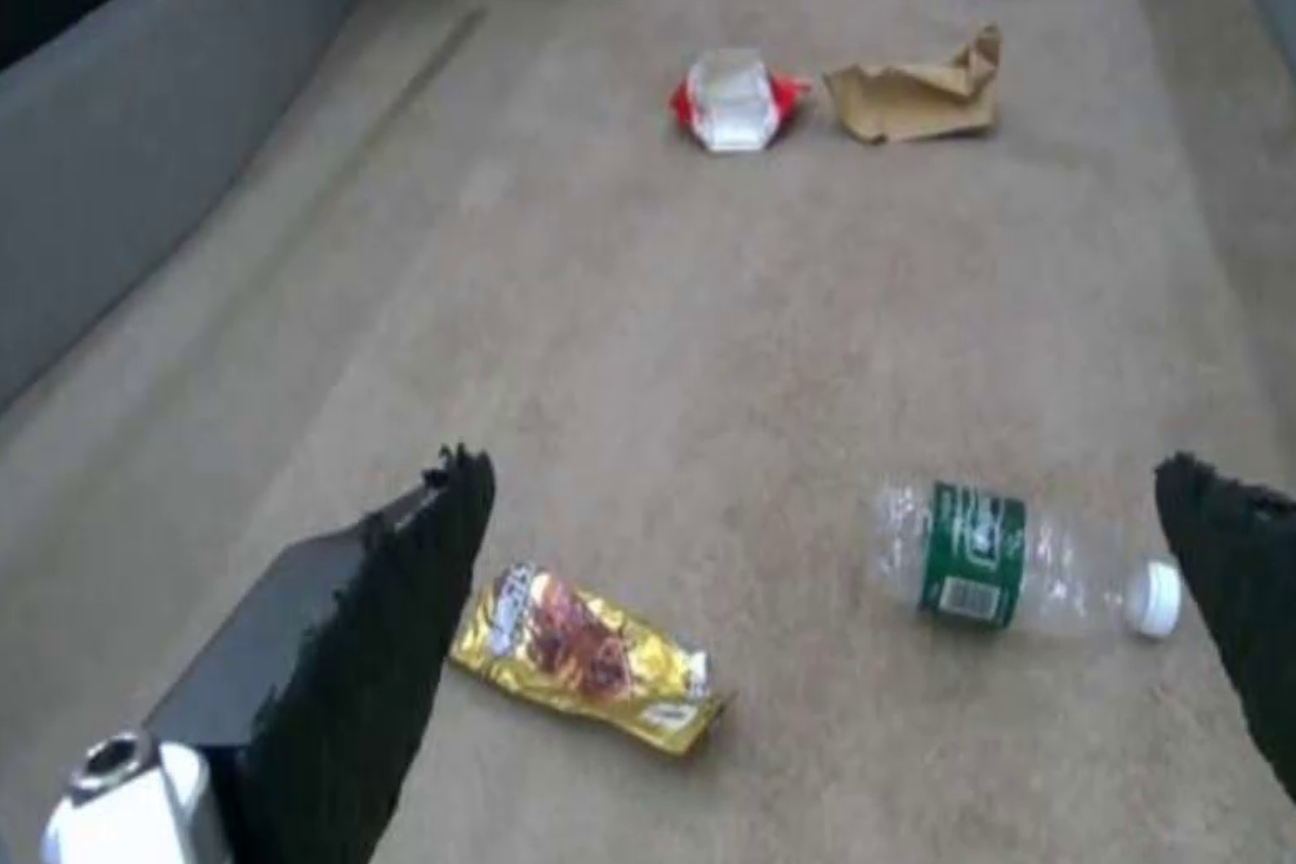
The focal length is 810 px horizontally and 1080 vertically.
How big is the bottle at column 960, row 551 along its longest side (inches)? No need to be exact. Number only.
7
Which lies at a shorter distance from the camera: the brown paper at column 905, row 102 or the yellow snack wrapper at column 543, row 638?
yellow snack wrapper
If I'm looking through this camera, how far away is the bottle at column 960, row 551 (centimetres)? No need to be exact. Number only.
46
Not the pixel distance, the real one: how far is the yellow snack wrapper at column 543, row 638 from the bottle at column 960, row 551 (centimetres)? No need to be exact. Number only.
27
